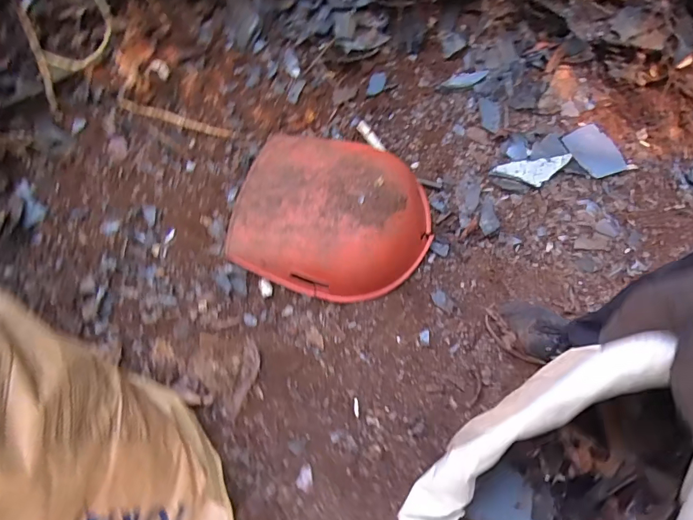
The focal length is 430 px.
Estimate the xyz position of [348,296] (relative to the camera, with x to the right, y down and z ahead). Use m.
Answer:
(0.004, 0.077, 0.902)

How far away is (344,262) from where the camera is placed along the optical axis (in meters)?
0.854

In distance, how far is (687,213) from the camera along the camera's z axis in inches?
34.43

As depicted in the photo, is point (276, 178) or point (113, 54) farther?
point (113, 54)

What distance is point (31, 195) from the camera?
909 mm

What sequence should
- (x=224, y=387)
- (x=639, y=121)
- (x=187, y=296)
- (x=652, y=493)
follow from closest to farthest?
(x=652, y=493) → (x=224, y=387) → (x=187, y=296) → (x=639, y=121)

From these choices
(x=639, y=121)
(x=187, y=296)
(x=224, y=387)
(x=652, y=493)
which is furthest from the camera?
(x=639, y=121)

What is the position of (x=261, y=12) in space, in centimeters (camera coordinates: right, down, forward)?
(-21.3, -62.0, 107.1)

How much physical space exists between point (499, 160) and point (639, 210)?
31.2 cm

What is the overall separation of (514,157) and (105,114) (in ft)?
3.203

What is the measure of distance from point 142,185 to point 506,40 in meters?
0.947

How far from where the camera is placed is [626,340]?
1.005 ft

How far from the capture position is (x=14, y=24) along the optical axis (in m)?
0.947

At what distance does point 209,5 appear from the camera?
1.043m

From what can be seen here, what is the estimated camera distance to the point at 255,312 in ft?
2.956

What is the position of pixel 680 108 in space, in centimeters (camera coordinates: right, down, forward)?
(74.1, -33.6, 94.8)

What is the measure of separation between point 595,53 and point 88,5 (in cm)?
119.9

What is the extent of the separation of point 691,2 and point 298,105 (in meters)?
0.844

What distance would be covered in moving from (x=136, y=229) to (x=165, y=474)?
1.918ft

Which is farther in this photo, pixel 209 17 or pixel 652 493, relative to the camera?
pixel 209 17

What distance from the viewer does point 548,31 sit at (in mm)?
1058

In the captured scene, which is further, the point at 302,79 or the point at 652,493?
the point at 302,79

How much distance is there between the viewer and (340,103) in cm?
105.0
